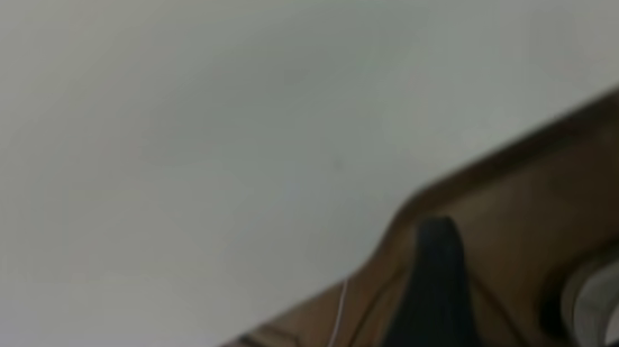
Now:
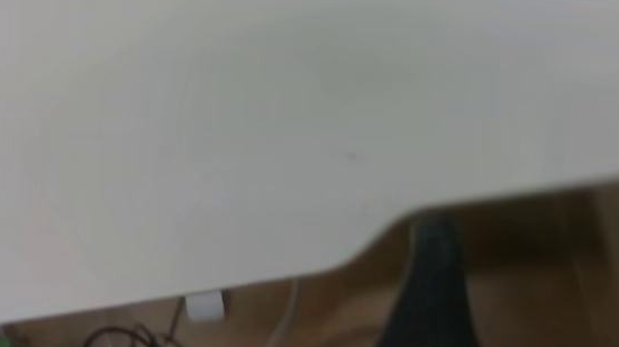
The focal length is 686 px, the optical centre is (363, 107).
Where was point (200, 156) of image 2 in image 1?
[181, 232]
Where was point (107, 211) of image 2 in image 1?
[114, 313]
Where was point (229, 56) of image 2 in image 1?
[175, 127]
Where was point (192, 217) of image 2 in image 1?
[195, 291]
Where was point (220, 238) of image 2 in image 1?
[228, 302]
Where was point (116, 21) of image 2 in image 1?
[55, 130]
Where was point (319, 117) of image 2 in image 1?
[280, 157]
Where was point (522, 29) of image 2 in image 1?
[441, 7]
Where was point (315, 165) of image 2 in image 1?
[291, 204]
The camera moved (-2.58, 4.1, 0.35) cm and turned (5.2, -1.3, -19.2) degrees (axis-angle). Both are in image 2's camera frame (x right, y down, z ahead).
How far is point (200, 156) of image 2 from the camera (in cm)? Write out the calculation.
Match in image 1: (181, 232)
Lens distortion: small
Corrected for the turn = (181, 232) rotated by (-5.2, 1.3, 19.2) degrees = (153, 230)
Shift in y = 230 - 156 = 74 px
Pixels from centre = 230 - 107 = 123 px
Depth = (focal length · move down - pixels from centre · move ahead) / shift = (686 · 4.1 - 123 · 0.35) / 74 = (2812.6 - 43.05) / 74 = 2769.55 / 74 = 37.4 cm
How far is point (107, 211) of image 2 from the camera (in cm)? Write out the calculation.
Match in image 1: (114, 313)
Lens distortion: small
Corrected for the turn = (114, 313) rotated by (-5.2, 1.3, 19.2) degrees = (60, 286)
Shift in y = 286 - 211 = 75 px
Pixels from centre = 286 - 107 = 179 px
Depth = (focal length · move down - pixels from centre · move ahead) / shift = (686 · 4.1 - 179 · 0.35) / 75 = (2812.6 - 62.65) / 75 = 2749.95 / 75 = 36.7 cm
